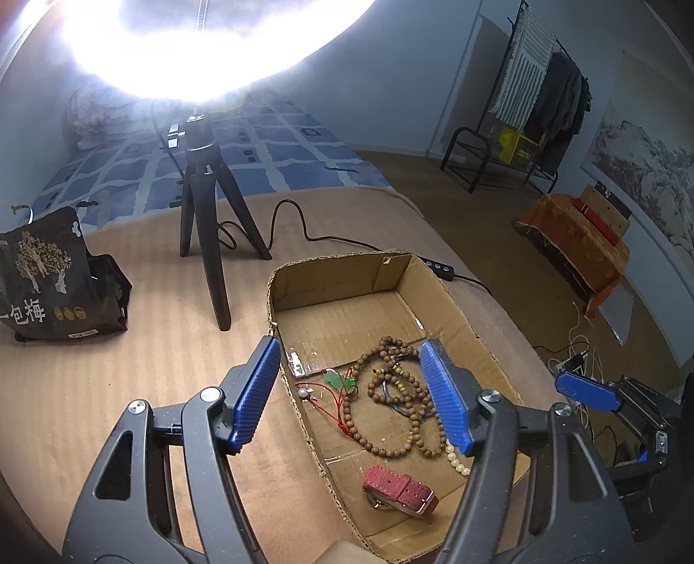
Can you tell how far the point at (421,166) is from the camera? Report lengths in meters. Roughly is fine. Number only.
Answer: 1.70
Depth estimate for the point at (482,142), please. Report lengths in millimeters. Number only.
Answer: 1739
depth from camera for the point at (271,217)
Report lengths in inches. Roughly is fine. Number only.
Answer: 15
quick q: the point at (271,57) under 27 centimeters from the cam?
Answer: yep
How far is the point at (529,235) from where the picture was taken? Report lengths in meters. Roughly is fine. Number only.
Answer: 1.32
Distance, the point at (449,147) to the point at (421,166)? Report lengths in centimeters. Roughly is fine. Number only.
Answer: 25
